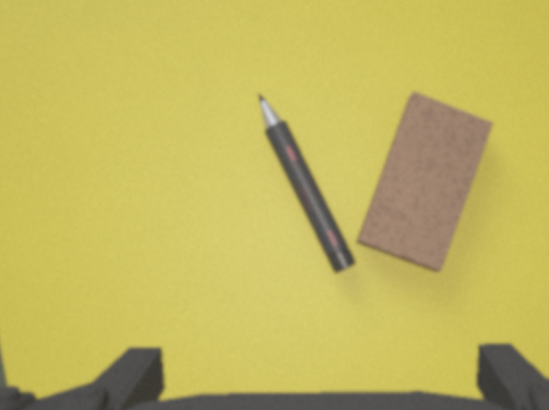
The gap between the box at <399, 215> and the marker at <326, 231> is 0.6 cm.
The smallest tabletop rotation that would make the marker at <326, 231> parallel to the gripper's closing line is 64°.
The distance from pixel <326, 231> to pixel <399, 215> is 4.8 cm.
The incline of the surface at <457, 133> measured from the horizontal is 0°.
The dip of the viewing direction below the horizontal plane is 83°.
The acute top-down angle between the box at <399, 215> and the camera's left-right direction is 70°.
